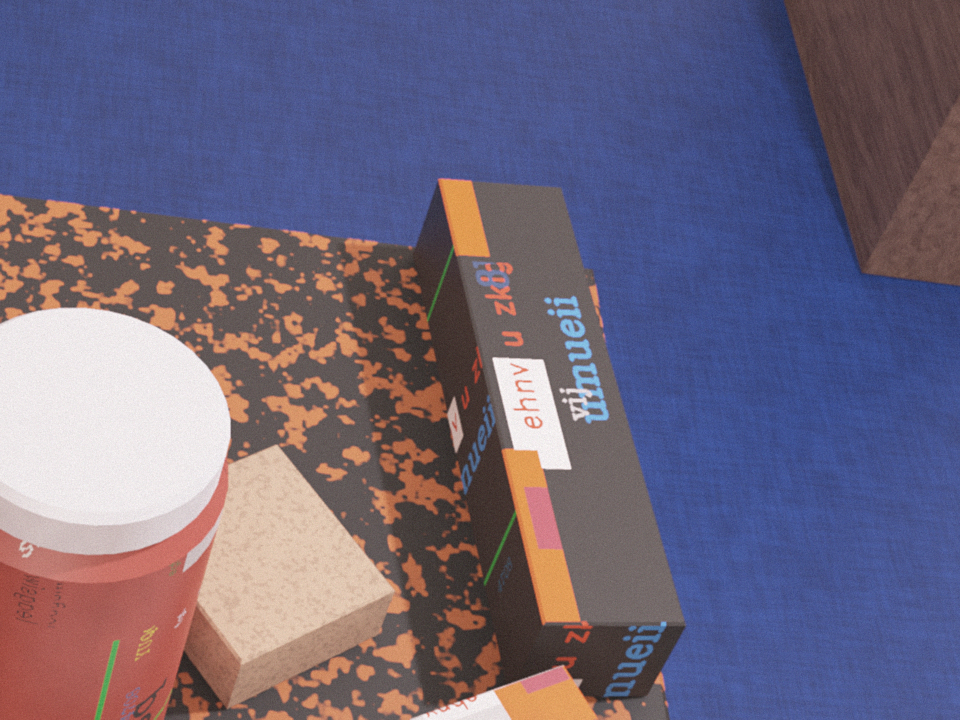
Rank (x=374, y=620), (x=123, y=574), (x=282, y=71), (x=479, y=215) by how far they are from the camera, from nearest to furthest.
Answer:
(x=123, y=574), (x=374, y=620), (x=479, y=215), (x=282, y=71)

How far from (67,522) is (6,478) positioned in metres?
0.017

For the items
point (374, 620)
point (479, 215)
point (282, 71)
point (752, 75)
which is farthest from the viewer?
point (752, 75)

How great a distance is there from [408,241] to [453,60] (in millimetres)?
255

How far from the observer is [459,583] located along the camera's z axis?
0.668 metres

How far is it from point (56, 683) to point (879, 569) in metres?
1.265

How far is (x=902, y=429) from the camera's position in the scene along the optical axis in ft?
6.017

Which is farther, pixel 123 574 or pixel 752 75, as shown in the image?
pixel 752 75

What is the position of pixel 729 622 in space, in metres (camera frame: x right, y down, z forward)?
(0.188, 0.198, 1.641)

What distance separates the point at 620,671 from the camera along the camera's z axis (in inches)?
25.33

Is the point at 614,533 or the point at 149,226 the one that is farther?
the point at 149,226

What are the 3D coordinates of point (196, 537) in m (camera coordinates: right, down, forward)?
(-0.067, 0.042, 0.514)

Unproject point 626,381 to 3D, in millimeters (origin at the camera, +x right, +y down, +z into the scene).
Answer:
(120, 18, 1786)

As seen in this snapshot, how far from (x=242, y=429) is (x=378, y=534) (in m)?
0.056

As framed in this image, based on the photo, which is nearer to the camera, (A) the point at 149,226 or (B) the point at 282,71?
(A) the point at 149,226

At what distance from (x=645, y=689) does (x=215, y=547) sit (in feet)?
0.449

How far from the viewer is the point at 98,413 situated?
19.97 inches

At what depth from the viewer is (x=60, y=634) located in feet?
1.682

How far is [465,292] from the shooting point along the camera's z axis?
701 mm

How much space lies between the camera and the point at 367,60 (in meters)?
1.978

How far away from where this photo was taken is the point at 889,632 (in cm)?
167.6

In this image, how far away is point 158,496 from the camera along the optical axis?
0.495 metres

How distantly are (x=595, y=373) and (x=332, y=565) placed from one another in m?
0.114
